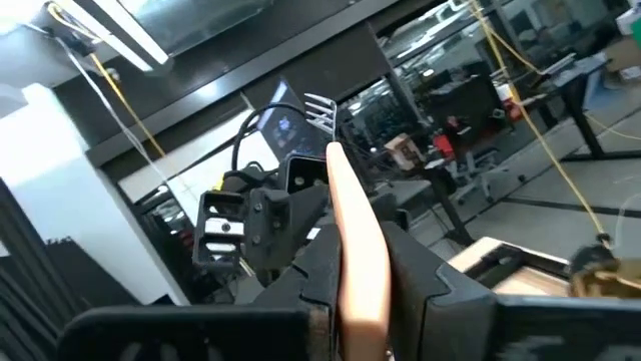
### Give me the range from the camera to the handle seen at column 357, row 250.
Around 3.3 inches

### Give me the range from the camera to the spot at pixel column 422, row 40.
Around 143.7 inches

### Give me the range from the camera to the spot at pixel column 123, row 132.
Around 127.3 inches

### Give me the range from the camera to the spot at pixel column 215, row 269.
Around 8.9 inches

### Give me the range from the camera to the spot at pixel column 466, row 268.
Around 27.8 inches

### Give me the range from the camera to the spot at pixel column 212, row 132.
Around 131.6 inches

